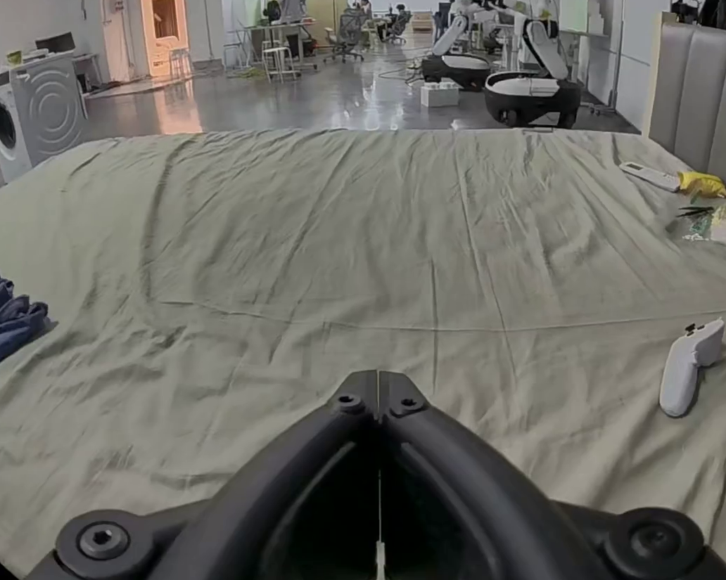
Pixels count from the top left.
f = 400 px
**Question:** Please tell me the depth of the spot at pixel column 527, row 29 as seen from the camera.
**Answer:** 88.5 inches.

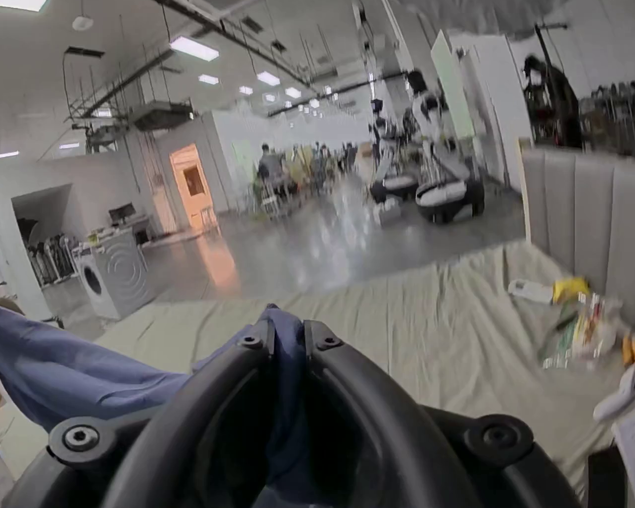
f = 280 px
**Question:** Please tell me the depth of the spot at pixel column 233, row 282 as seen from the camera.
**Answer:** 119.3 inches.

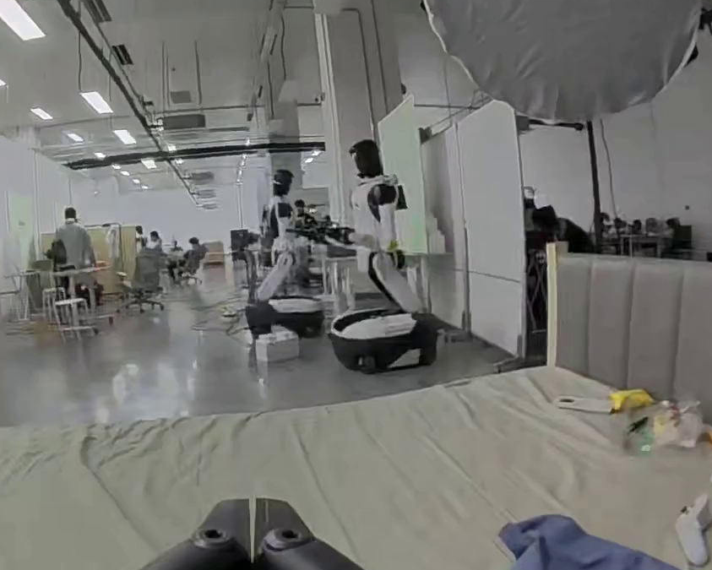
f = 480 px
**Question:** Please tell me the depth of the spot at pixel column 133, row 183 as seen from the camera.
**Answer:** 272.9 inches.

